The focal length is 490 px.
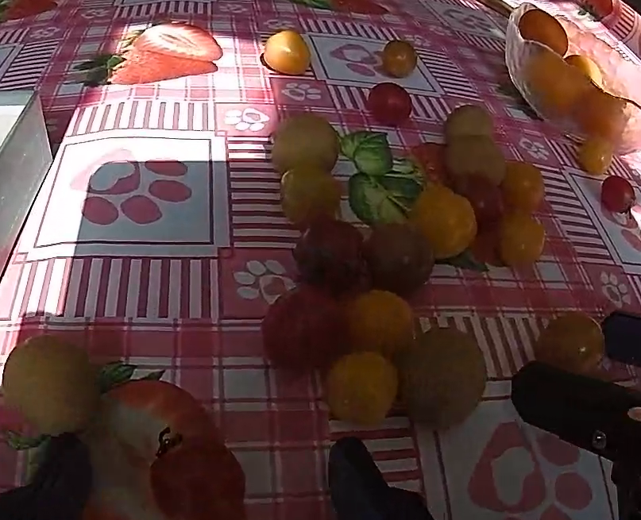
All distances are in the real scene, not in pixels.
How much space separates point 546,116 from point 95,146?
0.805 ft

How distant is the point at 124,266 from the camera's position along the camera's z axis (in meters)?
0.149

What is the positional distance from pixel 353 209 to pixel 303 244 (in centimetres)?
4.4

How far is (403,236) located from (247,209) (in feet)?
0.191

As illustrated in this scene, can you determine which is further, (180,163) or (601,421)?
(180,163)

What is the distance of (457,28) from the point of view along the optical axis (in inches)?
14.13

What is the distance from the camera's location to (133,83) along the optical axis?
0.222 metres

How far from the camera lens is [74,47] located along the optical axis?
0.816 ft

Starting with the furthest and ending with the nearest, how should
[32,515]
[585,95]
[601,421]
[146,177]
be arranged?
[585,95] > [146,177] > [601,421] > [32,515]

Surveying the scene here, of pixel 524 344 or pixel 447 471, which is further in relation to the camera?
pixel 524 344

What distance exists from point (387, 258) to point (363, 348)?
3.2 cm

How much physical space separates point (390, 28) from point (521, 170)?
178 millimetres

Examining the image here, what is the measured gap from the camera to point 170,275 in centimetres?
15.1

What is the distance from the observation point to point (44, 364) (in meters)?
0.102

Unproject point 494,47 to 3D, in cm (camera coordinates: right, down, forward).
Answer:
(14.4, -16.8, 34.7)

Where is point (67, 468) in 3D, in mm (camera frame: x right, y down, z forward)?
(-51, 43, 85)

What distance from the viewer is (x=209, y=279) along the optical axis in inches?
6.02

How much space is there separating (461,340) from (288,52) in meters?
0.174

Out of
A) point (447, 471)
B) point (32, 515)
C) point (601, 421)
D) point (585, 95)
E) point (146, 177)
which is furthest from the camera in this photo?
point (585, 95)

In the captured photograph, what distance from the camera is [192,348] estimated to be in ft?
0.445

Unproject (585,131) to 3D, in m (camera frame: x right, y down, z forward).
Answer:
(0.157, -0.077, 0.250)

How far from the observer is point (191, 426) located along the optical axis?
120mm

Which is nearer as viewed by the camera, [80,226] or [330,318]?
[330,318]
